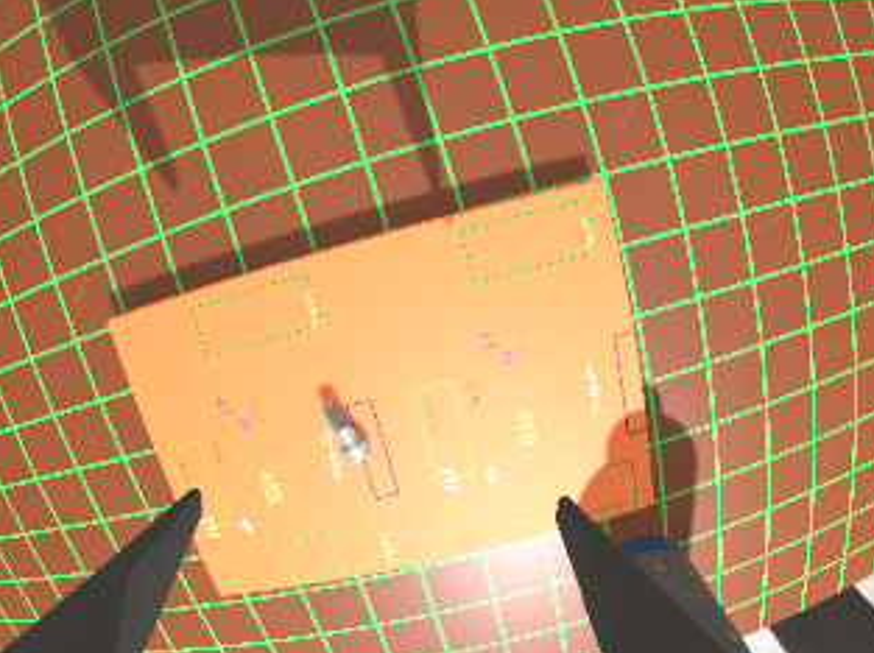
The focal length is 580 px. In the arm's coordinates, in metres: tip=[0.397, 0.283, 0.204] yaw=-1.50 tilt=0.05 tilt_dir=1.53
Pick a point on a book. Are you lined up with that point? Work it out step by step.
Book: pixel (420, 369)
Where the gripper would land: (392, 389)
Error right in the picture: about 0.012 m
Error up in the picture: about 0.009 m
Picture right, in the arm's axes = (cos(yaw), sin(yaw)) = (cos(-1.50), sin(-1.50)) = (0.071, -0.997)
Picture up, in the arm's axes = (-sin(yaw), cos(yaw)) = (0.997, 0.071)
Move = error right * picture right + error up * picture up = 0.012 * (0.071, -0.997) + 0.009 * (0.997, 0.071) = (0.010, -0.011) m
Goal = tip + move = (0.397, 0.283) + (0.010, -0.011) = (0.407, 0.272) m
Distance to move = sqrt(0.010^2 + (-0.011)^2) = 0.015 m
Lined up (within 0.02 m)? 0.015 < 0.02, so yes
